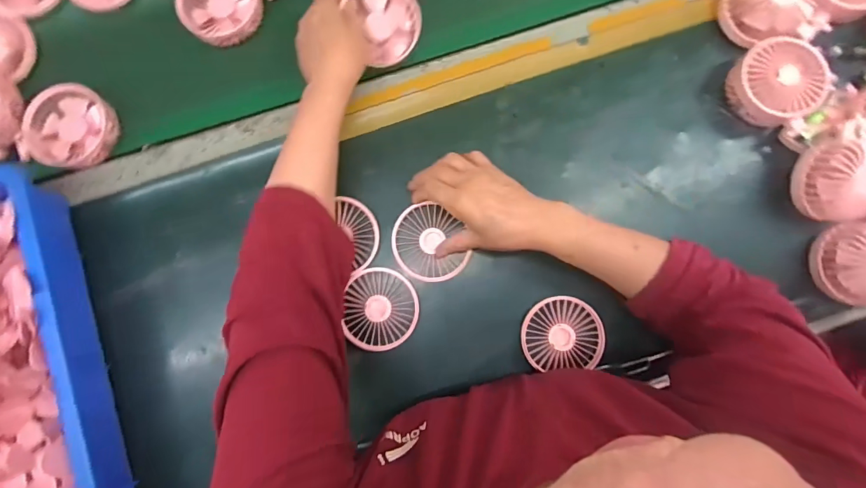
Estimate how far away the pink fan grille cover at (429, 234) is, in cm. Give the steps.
Edge pixels: (392, 252), (472, 252)
True size ≈ 8.9 cm
Size in pixels = 472 - 392 = 80 px
Focal length ≈ 420 px
Distance from the camera = focal length * true size / size in pixels = 420 * 8.9 / 80 = 46.7 cm
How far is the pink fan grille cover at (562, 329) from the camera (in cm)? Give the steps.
Edge pixels: (520, 334), (605, 334)
True size ≈ 9.4 cm
Size in pixels = 605 - 520 = 85 px
Distance from the camera = focal length * true size / size in pixels = 420 * 9.4 / 85 = 46.4 cm
